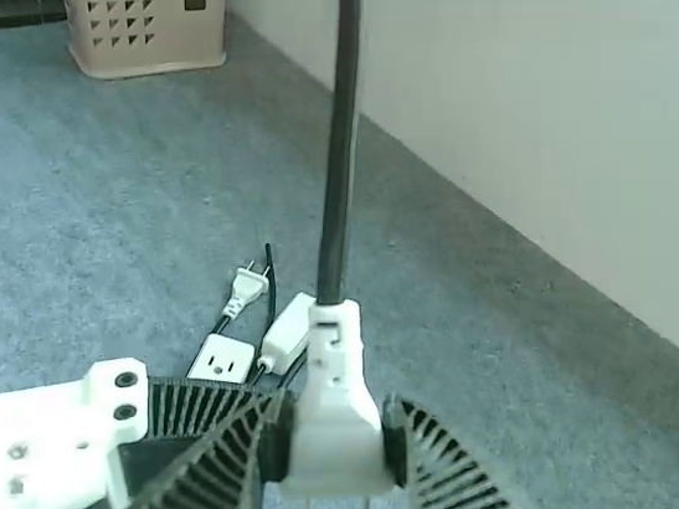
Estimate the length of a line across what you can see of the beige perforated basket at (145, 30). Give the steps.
Physical size ~ 14.3 cm
Edge pixels: (70, 39), (224, 39)
Size in the image = 224 - 70 = 154 px
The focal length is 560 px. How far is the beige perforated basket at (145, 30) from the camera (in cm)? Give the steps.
Depth = focal length * physical size / size in the image = 560 * 14.3 / 154 = 52.0 cm
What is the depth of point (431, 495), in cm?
9.6
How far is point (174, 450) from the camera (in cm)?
13.8
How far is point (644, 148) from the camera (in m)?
0.411
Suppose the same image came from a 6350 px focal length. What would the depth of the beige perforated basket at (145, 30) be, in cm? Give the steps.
Depth = focal length * physical size / size in the image = 6350 * 14.3 / 154 = 589.6 cm
